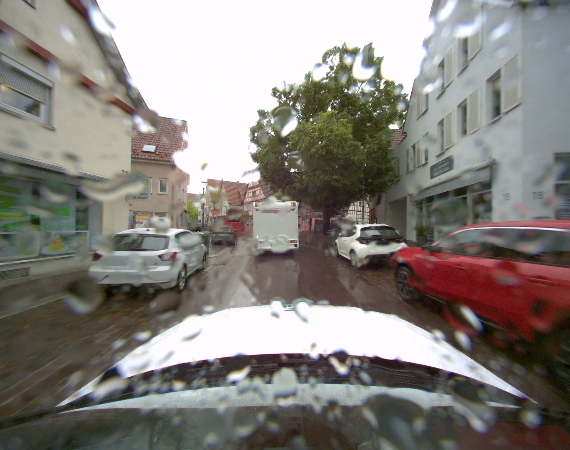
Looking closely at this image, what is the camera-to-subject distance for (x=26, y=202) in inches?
224

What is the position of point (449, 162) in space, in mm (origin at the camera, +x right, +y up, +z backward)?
(6596, 2495, -8784)

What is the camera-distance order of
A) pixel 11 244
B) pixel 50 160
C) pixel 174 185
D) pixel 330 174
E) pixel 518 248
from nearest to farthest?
pixel 518 248
pixel 11 244
pixel 50 160
pixel 330 174
pixel 174 185

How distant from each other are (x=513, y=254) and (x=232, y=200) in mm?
47712

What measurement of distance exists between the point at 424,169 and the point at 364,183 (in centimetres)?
300

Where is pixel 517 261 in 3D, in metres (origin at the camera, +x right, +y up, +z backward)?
(2.36, -0.38, -2.20)

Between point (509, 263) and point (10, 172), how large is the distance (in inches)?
368

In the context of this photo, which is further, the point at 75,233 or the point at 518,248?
the point at 75,233

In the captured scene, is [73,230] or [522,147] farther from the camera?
[73,230]

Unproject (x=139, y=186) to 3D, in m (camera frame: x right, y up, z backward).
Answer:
(-5.74, 1.40, -8.18)

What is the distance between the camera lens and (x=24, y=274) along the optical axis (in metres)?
5.35

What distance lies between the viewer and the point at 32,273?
216 inches

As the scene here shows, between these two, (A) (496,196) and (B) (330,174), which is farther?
(B) (330,174)

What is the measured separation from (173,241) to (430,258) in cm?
511

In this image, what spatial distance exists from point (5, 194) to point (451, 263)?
9691 mm

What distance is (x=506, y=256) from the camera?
8.06 ft

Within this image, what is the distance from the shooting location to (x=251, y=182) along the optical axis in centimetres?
3752

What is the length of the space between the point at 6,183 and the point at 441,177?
47.0ft

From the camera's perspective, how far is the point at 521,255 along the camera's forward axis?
2404 mm

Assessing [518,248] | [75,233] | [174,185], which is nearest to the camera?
[518,248]

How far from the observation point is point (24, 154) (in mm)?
5300

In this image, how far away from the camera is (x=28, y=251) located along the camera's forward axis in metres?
5.68

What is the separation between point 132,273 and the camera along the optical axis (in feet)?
13.9
